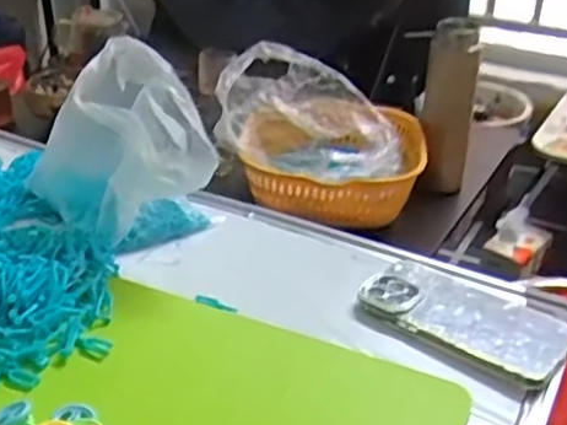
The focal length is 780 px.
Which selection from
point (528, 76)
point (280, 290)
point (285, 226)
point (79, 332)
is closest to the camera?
point (79, 332)

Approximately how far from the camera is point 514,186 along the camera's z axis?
5.610ft

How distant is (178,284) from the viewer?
637 mm

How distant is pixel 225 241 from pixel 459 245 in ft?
2.996

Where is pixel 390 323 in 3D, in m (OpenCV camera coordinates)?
(0.085, 0.088, 0.611)

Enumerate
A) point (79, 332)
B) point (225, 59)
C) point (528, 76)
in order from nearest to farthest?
1. point (79, 332)
2. point (225, 59)
3. point (528, 76)

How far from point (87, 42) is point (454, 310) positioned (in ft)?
2.640

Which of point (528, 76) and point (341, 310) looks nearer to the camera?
point (341, 310)

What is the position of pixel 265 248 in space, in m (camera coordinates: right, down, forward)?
(-0.016, 0.033, 0.697)

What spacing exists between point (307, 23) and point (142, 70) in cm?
112.3

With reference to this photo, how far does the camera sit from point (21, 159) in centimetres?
79.7

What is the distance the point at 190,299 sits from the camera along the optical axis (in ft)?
2.049

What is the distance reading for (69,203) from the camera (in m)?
0.705

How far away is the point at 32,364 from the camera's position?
1.777 ft

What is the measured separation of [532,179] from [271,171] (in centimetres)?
102.3

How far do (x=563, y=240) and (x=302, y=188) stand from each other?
3.228 ft

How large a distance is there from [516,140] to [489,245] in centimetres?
25.8

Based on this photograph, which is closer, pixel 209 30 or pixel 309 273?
pixel 309 273

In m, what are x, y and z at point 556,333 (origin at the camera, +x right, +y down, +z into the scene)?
(0.208, 0.092, 0.590)

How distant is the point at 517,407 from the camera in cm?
55.3

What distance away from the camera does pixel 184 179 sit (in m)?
0.641

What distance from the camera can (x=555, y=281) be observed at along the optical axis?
4.269 ft

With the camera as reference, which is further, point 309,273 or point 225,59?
point 225,59
